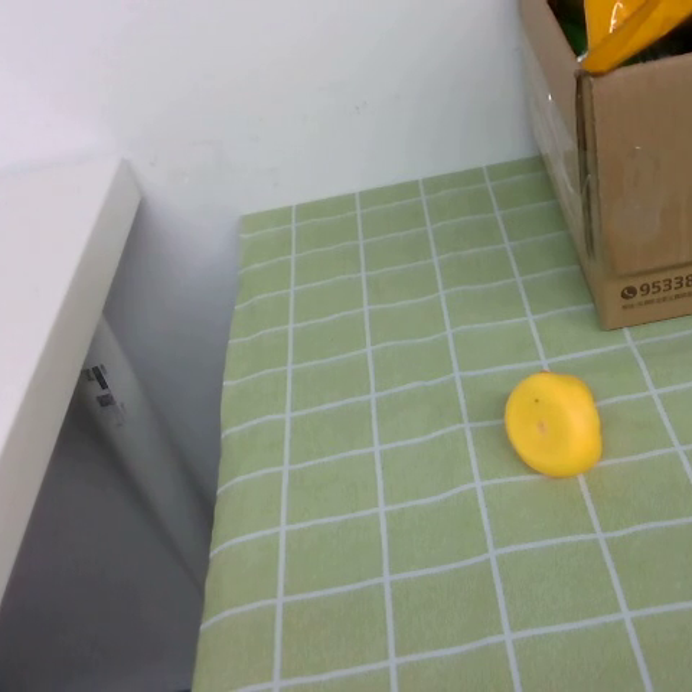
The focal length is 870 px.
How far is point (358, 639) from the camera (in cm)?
37.6
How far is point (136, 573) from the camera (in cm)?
84.9
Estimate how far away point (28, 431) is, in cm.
45.0
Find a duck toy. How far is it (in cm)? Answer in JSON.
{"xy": [555, 424], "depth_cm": 41.1}
